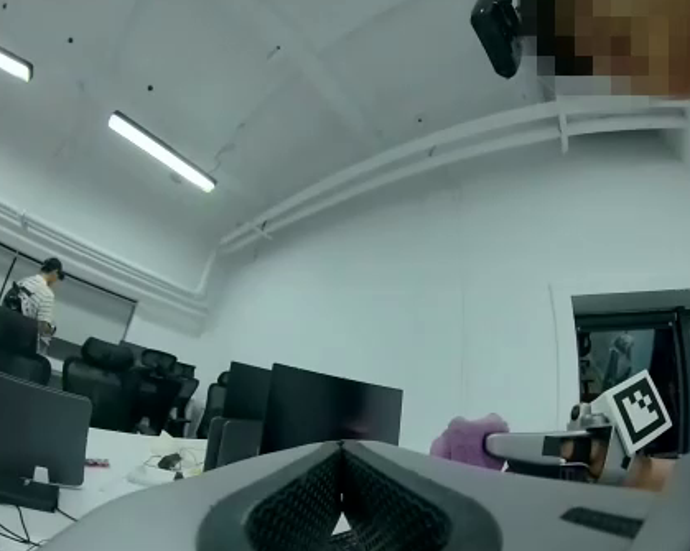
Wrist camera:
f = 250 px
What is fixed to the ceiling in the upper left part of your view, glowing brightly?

Long strip lights

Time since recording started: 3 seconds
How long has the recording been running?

3 seconds

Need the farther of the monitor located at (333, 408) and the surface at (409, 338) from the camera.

the surface at (409, 338)

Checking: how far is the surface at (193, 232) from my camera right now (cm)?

approx. 356 centimeters

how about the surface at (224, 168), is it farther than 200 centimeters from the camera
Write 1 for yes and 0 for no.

1

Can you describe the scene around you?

I'm in a white-walled office with desks, black screens and dark office chairs. Someone in a cap and striped top stands at the far left, and another gripper with a black-and-white square marker is on the right, near a fuzzy purple object. Part of a pixelated face shows in the top right corner.

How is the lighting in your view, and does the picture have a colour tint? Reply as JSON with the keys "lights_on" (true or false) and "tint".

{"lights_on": true, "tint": "slightly green"}

